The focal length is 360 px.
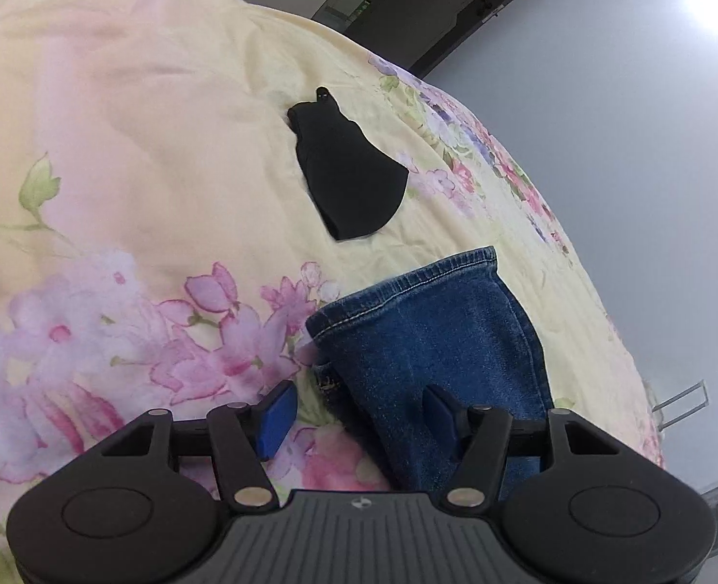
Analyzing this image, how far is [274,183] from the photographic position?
19.7 cm

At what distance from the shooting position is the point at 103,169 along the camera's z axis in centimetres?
12.3

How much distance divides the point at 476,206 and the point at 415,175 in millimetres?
95

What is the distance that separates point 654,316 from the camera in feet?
4.944

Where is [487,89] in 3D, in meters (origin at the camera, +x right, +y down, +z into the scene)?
(0.772, -1.237, 1.846)

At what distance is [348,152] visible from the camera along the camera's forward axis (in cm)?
27.0

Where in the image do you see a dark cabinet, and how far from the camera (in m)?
(407, 20), 1.843 m

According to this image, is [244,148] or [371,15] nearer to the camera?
[244,148]

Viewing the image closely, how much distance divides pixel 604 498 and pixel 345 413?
12.3 cm

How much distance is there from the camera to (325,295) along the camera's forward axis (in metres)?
0.187

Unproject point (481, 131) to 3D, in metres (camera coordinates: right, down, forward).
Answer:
(0.289, -0.381, 0.762)

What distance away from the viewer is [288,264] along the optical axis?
180mm

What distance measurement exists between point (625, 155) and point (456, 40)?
1.143m

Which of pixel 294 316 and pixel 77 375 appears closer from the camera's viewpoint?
pixel 77 375

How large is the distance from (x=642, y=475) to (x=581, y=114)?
85.36 inches

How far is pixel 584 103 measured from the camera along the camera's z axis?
4.996 ft

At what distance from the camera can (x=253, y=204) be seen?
17.9cm
